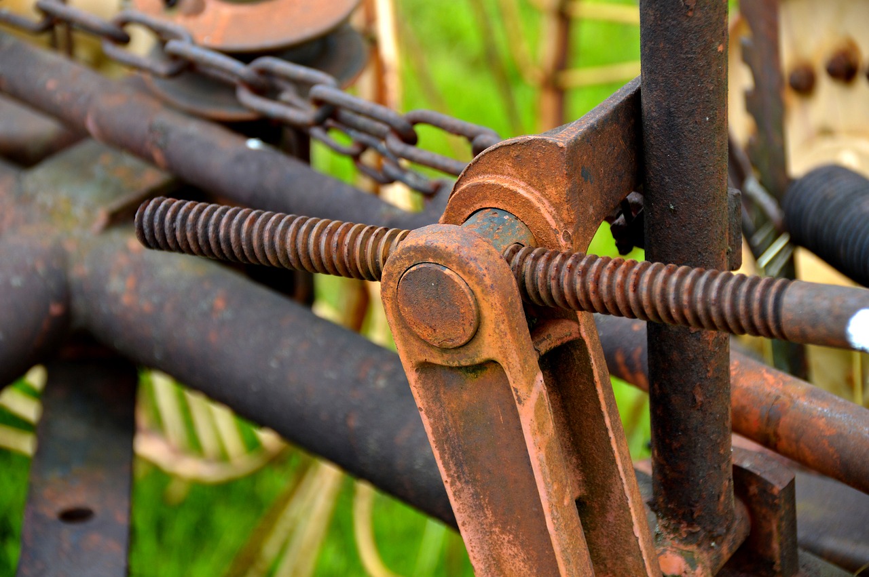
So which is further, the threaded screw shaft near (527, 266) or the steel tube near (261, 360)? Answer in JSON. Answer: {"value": "steel tube"}
